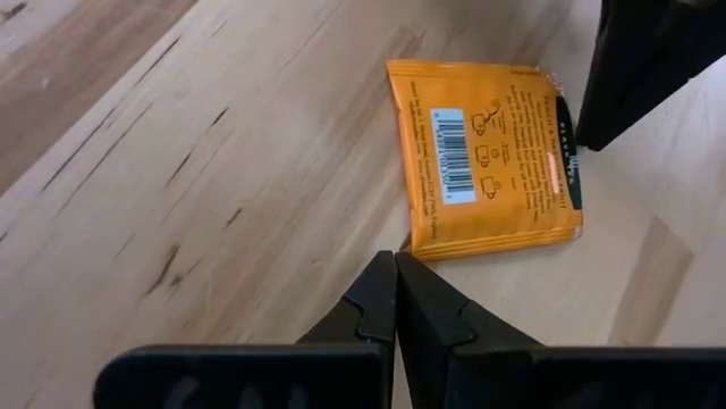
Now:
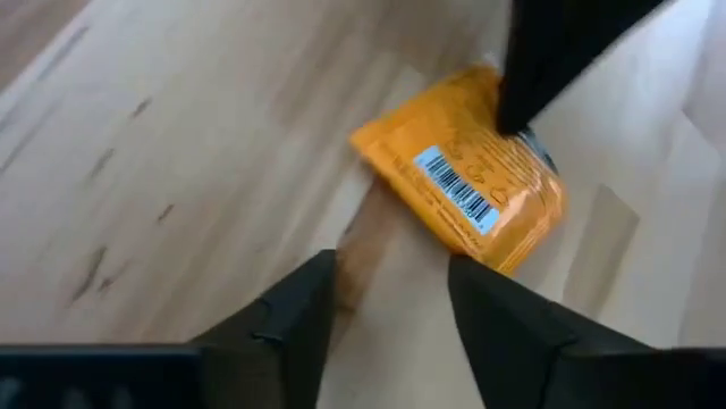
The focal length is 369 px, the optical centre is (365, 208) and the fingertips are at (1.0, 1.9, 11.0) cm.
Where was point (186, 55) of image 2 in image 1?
[262, 70]
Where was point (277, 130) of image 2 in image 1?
[341, 145]
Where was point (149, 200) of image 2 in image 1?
[220, 204]
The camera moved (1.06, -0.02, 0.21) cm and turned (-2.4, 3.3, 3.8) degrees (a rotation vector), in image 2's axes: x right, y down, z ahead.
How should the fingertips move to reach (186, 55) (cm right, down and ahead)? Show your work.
Same point in image 1: (262, 70)
Lens distortion: small
Without the rotation = (262, 70) rotated by (2.4, -3.3, -3.8) degrees = (227, 57)
Parallax in x = 227 - 186 = 41 px
Pixels from centre = 227 - 365 = -138 px
Depth = (focal length × move right - pixels from centre × move ahead) / parallax = (369 × 1.06 - (-138) × 0.21) / 41 = (391.14 - (-28.98)) / 41 = 420.12 / 41 = 10.2 cm
Right of the camera = (x - centre x) × depth / focal length = (186 - 365) × 10.2 / 369 = -4.9 cm
Down from the camera = (y - centre y) × depth / focal length = (55 - 208) × 10.2 / 369 = -4.2 cm
Offset = (right, down, depth) - fingertips = (-4.9, -4.2, 10.2) - (1.0, 1.9, 11.0) = (-5.9, -6.1, -0.8) cm
Between the fingers? no
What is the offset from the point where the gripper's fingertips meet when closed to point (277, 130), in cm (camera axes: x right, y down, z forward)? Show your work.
Same point in image 1: (341, 145)
Lens distortion: small
Without the rotation = (341, 145) rotated by (2.4, -3.3, -3.8) degrees = (315, 131)
Parallax in x = 315 - 277 = 38 px
Pixels from centre = 315 - 365 = -50 px
Depth = (focal length × move right - pixels from centre × move ahead) / parallax = (369 × 1.06 - (-50) × 0.21) / 38 = (391.14 - (-10.5)) / 38 = 401.64 / 38 = 10.6 cm
Right of the camera = (x - centre x) × depth / focal length = (277 - 365) × 10.6 / 369 = -2.5 cm
Down from the camera = (y - centre y) × depth / focal length = (130 - 208) × 10.6 / 369 = -2.2 cm
Offset = (right, down, depth) - fingertips = (-2.5, -2.2, 10.6) - (1.0, 1.9, 11.0) = (-3.5, -4.1, -0.4) cm
Between the fingers? no
